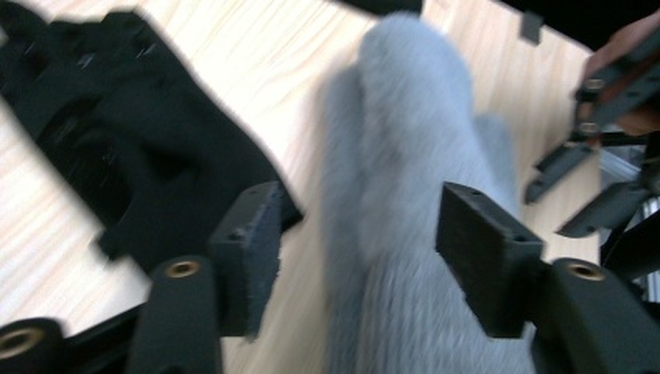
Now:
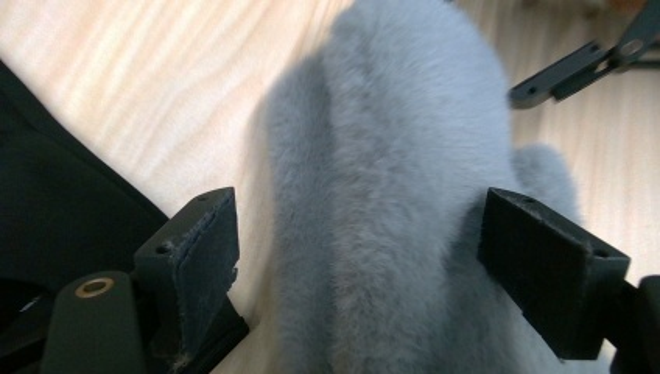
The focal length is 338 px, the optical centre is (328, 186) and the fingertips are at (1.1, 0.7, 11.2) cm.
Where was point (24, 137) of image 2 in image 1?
[182, 84]
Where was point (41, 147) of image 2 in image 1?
[190, 90]
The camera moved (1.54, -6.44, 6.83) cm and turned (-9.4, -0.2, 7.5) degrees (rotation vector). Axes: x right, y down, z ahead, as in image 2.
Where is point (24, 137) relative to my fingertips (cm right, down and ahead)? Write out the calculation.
Same point in image 1: (182, 84)
Lens distortion: small
With the camera's turn undone = (182, 84) rotated by (9.4, 0.2, -7.5) degrees = (158, 42)
Parallax in x = 158 − 24 = 134 px
Pixels from centre = 158 − 328 = -170 px
Depth = (focal length × move right − pixels from centre × move ahead) ÷ parallax = (338 × 1.54 − (-170) × 6.83) ÷ 134 = (520.52 − (-1161.1)) ÷ 134 = 1681.62 ÷ 134 = 12.5 cm
Right of the camera ≈ -11.4 cm
Down from the camera ≈ -1.8 cm
From the fingertips = (right, down, depth) − fingertips = (-11.4, -1.8, 12.5) − (1.1, 0.7, 11.2) = (-12.5, -2.5, 1.3) cm
Would closing now pinch that exact spot? no
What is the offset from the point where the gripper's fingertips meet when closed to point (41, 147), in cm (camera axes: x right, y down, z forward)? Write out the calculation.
Same point in image 1: (190, 90)
Lens distortion: small
With the camera's turn undone = (190, 90) rotated by (9.4, 0.2, -7.5) degrees = (168, 47)
Parallax in x = 168 − 41 = 127 px
Pixels from centre = 168 − 328 = -160 px
Depth = (focal length × move right − pixels from centre × move ahead) ÷ parallax = (338 × 1.54 − (-160) × 6.83) ÷ 127 = (520.52 − (-1092.8)) ÷ 127 = 1613.32 ÷ 127 = 12.7 cm
Right of the camera = (x − centre x) × depth ÷ focal length = (41 − 328) × 12.7 ÷ 338 = -10.8 cm
Down from the camera = (y − centre y) × depth ÷ focal length = (147 − 186) × 12.7 ÷ 338 = -1.5 cm
From the fingertips = (right, down, depth) − fingertips = (-10.8, -1.5, 12.7) − (1.1, 0.7, 11.2) = (-11.9, -2.2, 1.5) cm
Would closing now pinch that exact spot? no
